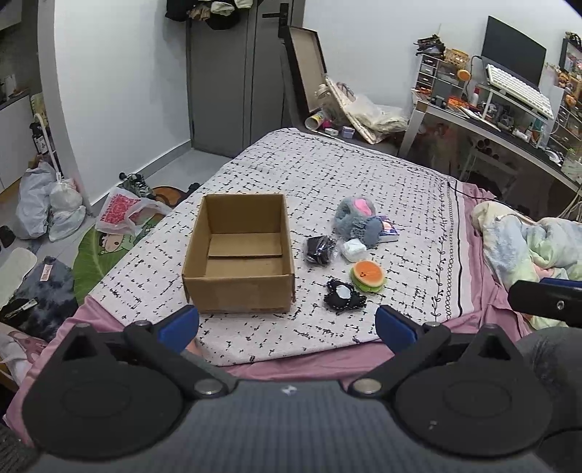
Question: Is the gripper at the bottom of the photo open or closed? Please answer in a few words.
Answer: The gripper is open.

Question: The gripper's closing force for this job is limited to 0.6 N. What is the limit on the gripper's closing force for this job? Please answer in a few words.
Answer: 0.6 N

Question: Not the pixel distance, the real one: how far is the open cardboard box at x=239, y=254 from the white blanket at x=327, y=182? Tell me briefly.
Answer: Looks like 34.5 cm.

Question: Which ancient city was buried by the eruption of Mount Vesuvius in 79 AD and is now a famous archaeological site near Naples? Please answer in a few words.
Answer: Pompeii

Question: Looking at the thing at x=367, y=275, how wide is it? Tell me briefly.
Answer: About 6.0 cm across.

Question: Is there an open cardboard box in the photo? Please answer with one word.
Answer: Yes

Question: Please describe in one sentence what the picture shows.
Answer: Two dark gripper fingers extend over a speckled white surface edged with pink fabric, on which an open cardboard box and several small objects rest, in a cluttered room with a desk and a monitor.

